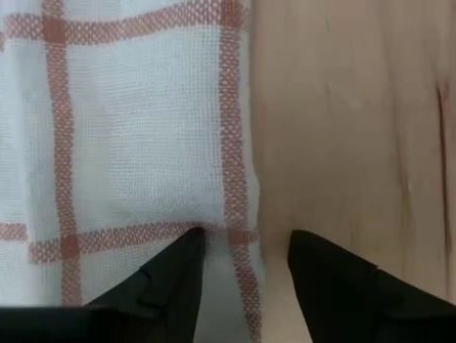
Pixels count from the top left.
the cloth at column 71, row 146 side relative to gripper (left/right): left
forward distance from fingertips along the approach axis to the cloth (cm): 0.8
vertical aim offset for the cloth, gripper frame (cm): 3.1 up
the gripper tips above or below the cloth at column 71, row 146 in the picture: below
